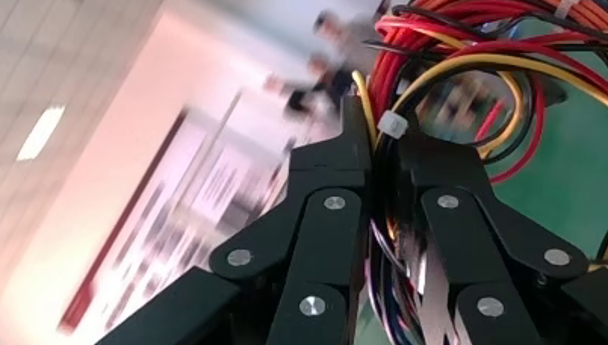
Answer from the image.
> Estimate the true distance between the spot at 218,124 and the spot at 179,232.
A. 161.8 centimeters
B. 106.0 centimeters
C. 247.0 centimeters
B. 106.0 centimeters
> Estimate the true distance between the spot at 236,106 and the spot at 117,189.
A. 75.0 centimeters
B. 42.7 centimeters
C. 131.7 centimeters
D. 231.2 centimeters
C. 131.7 centimeters
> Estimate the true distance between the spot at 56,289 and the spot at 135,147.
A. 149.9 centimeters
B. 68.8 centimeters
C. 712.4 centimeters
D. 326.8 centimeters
A. 149.9 centimeters
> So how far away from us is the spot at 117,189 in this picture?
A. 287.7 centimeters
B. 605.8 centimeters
B. 605.8 centimeters
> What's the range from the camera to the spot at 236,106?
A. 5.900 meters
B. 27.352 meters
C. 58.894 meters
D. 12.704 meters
A. 5.900 meters
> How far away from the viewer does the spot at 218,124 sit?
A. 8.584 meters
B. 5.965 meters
B. 5.965 meters
